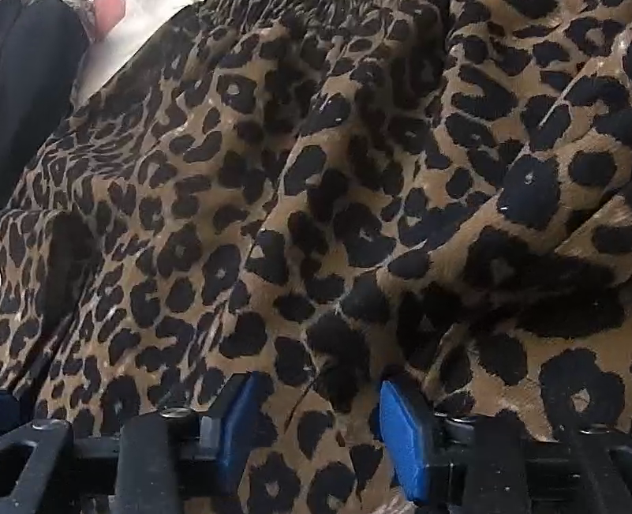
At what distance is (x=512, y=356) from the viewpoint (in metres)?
0.168

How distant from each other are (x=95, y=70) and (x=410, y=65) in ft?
1.112

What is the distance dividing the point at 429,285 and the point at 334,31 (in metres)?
0.196

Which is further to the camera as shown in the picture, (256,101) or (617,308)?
(256,101)

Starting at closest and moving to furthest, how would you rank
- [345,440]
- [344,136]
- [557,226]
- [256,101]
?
[557,226] < [345,440] < [344,136] < [256,101]

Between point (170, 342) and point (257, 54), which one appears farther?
point (257, 54)

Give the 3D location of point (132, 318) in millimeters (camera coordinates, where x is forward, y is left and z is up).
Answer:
(277, 90, -30)

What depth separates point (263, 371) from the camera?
221 mm

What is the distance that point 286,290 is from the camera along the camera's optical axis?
0.777ft

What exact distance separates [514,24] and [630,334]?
0.161 meters

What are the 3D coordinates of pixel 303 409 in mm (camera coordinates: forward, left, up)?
(213, 5, -56)

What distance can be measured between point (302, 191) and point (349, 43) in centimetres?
9.7

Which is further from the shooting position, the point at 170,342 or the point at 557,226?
the point at 170,342

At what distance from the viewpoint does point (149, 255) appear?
0.937ft

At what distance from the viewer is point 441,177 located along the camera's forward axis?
229 mm

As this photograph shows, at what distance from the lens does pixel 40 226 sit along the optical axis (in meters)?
0.329

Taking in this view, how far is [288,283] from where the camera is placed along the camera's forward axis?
0.238 m

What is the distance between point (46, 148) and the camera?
0.405 metres

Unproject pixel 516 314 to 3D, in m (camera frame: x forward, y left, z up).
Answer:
(0.173, -0.061, -0.018)

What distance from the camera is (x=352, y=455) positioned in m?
0.199

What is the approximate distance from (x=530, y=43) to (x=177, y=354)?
217 mm

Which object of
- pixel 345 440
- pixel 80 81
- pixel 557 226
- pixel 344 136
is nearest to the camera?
pixel 557 226

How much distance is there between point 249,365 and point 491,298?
0.099 m
